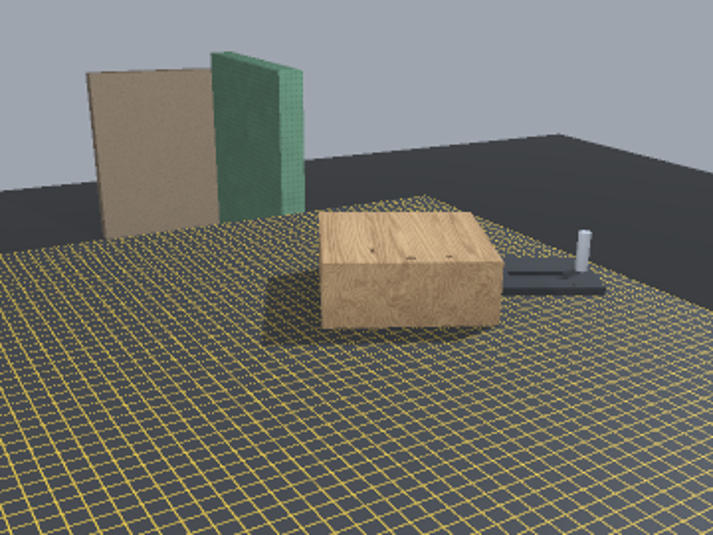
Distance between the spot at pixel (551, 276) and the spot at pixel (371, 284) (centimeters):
26.9
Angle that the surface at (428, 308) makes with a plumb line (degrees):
0
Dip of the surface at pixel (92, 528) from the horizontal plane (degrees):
0
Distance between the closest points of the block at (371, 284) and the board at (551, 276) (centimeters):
1.6
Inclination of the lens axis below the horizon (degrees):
19
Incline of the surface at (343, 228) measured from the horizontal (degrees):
0
